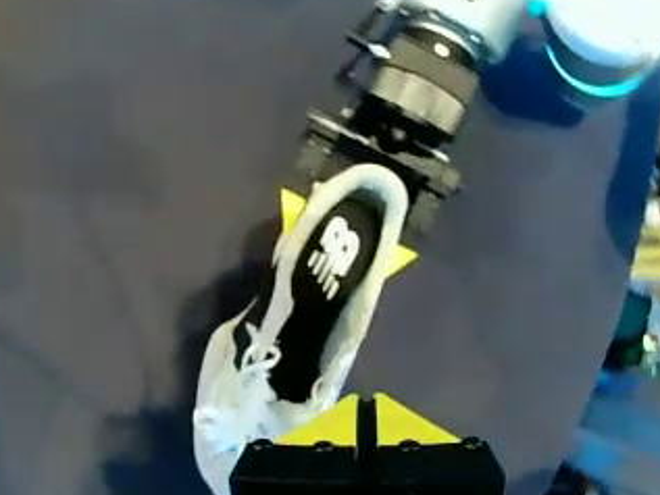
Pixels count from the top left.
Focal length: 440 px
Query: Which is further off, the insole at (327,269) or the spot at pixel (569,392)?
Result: The spot at pixel (569,392) is further away.
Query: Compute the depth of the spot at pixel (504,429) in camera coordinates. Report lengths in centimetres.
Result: About 39.9 cm from the camera.
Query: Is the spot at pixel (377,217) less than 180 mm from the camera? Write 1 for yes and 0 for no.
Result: 0
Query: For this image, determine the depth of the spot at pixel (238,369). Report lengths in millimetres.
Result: It's about 302 mm away.
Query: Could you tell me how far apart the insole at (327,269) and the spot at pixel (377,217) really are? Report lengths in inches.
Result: Approximately 2.2 in.
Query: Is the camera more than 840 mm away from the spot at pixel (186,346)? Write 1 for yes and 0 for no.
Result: 0
